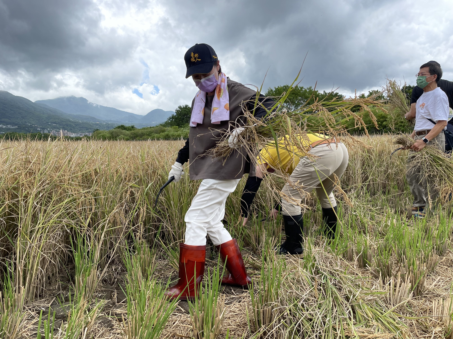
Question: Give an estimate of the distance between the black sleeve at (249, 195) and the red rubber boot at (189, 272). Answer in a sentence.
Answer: The distance separating the black sleeve at (249, 195) and the red rubber boot at (189, 272) is roughly 0.88 m.

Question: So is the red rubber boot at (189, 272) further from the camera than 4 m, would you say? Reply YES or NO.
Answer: NO

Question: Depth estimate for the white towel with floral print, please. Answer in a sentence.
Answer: The distance from the camera to the white towel with floral print is 1.85 m.

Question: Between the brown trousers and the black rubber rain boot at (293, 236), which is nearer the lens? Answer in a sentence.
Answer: Comparing how far the black rubber rain boot at (293, 236) and the brown trousers are from the camera, the nearer is the black rubber rain boot.

